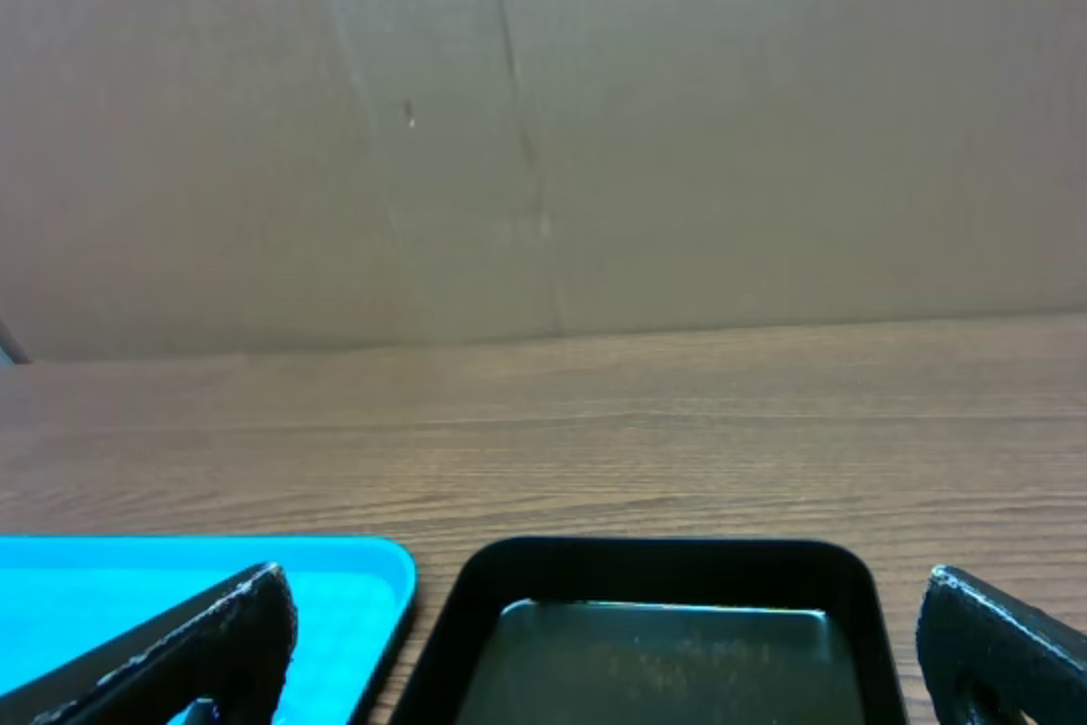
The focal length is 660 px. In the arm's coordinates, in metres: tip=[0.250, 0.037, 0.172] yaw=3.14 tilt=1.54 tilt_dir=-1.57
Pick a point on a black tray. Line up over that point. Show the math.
Black tray: pixel (600, 631)
Spot straight below the gripper: below the image
Offset right in the image ≈ -0.025 m
Offset up in the image ≈ 0.156 m
Image right, in the arm's axes = (cos(yaw), sin(yaw)) = (cos(3.14), sin(3.14)) = (-1.000, 0.002)
Image up, in the arm's axes = (-sin(yaw), cos(yaw)) = (-0.002, -1.000)
Move = offset right × image right + offset up × image up = -0.025 × (-1.000, 0.002) + 0.156 × (-0.002, -1.000) = (0.025, -0.156) m
Target = tip + move = (0.250, 0.037) + (0.025, -0.156) = (0.275, -0.119) m
Length of the move = √(0.025² + (-0.156)²) = 0.158 m
Lined up before the move (within 0.02 m)? 0.158 ≥ 0.02, so no
